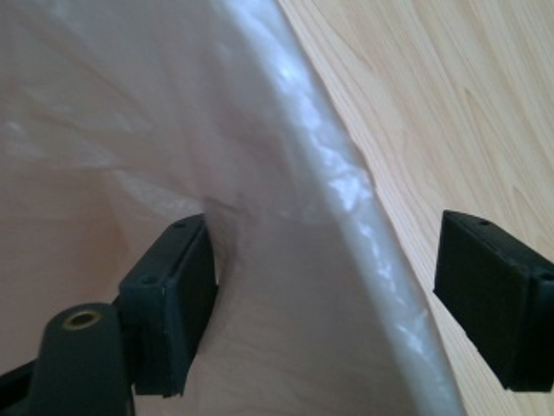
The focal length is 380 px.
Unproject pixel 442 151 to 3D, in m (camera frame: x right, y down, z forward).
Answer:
(0.107, -0.037, 0.240)

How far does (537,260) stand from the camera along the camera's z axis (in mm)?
71

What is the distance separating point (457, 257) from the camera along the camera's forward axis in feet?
0.296

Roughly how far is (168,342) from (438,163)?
21.6cm

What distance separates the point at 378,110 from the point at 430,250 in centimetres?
9.3

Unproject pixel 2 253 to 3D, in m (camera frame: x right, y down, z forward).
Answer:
(-0.124, 0.021, 0.175)

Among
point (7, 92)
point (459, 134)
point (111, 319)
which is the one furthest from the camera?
point (459, 134)

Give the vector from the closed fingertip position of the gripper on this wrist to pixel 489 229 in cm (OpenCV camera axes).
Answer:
(3.6, -0.1, -2.6)

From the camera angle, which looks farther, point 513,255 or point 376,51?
point 376,51

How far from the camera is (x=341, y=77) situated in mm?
225

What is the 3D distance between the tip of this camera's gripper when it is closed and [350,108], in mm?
134

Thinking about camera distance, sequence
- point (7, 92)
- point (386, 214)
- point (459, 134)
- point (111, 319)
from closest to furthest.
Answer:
point (111, 319) < point (7, 92) < point (386, 214) < point (459, 134)

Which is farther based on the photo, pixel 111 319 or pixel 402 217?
pixel 402 217

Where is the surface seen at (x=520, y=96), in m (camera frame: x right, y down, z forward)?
(0.177, -0.081, 0.265)

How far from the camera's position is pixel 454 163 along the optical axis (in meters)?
0.241

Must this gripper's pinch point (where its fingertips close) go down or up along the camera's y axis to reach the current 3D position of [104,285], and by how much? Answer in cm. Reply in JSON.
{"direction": "down", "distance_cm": 3.1}

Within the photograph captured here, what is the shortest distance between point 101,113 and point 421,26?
0.675 ft

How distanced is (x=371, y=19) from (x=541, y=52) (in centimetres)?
14.6

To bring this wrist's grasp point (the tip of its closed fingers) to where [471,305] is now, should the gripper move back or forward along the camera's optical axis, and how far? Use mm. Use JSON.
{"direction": "back", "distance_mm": 28}

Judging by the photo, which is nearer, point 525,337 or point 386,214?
point 525,337

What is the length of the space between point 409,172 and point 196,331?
0.186 metres

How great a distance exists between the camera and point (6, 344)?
170mm

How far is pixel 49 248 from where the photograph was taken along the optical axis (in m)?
0.181

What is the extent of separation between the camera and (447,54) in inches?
9.84

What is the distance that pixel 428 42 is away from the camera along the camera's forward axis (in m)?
0.247

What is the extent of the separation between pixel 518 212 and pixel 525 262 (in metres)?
0.218

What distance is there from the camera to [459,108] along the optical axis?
24.8 centimetres
